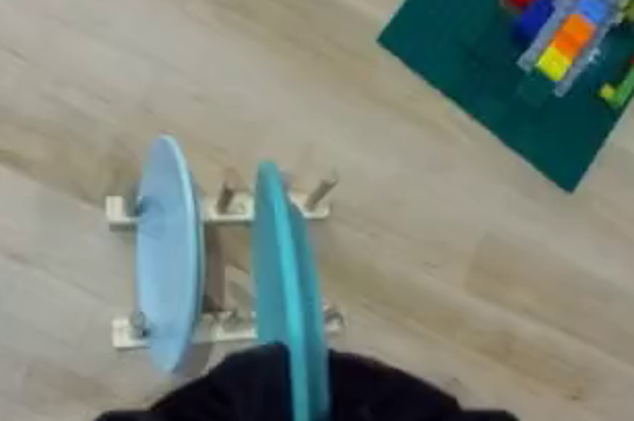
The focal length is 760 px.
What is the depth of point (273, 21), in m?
0.46
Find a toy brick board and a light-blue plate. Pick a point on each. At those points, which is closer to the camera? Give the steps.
Toy brick board: at (449, 29), depth ≈ 48.3 cm
Light-blue plate: at (170, 230), depth ≈ 36.3 cm
Comparison: 36.3 < 48.3
Closer: light-blue plate
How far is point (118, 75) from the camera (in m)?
0.44
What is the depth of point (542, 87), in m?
0.42
